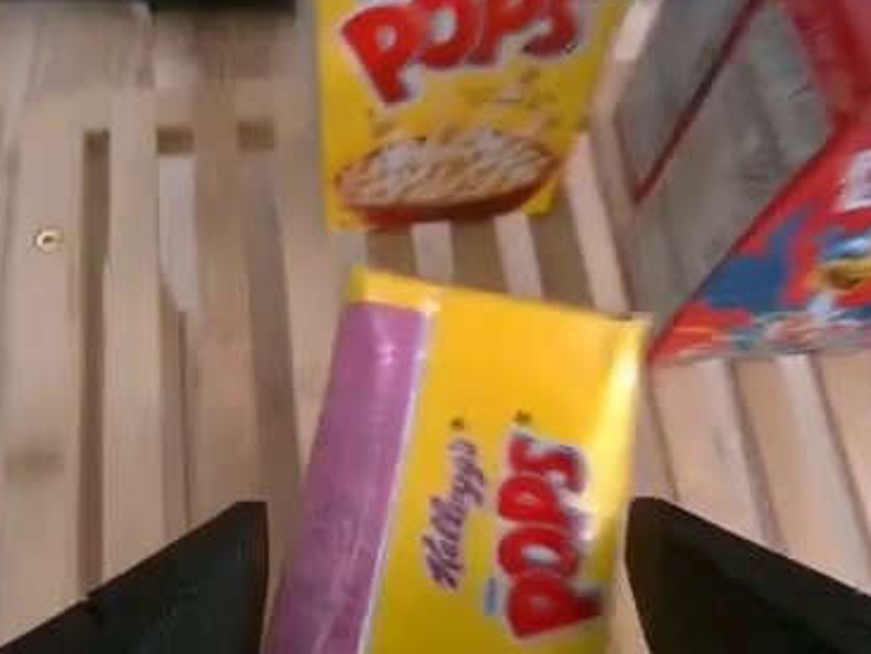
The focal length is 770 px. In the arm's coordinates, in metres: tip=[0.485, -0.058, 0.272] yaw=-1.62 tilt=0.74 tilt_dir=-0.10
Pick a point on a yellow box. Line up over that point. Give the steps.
Yellow box: pixel (462, 541)
Going straight down, the gripper lands at: (456, 528)
Offset right in the image ~ -0.001 m
Offset up in the image ~ -0.004 m
Image right, in the arm's axes = (cos(yaw), sin(yaw)) = (cos(-1.62), sin(-1.62)) = (-0.049, -0.999)
Image up, in the arm's axes = (-sin(yaw), cos(yaw)) = (0.999, -0.049)
Move = offset right * image right + offset up * image up = -0.001 * (-0.049, -0.999) + (-0.004) * (0.999, -0.049) = (-0.004, 0.001) m
Target = tip + move = (0.485, -0.058) + (-0.004, 0.001) = (0.481, -0.057) m
Distance to move = sqrt((-0.004)**2 + 0.001**2) = 0.004 m
Lined up before moving (within 0.02 m)? 0.004 < 0.02, so yes
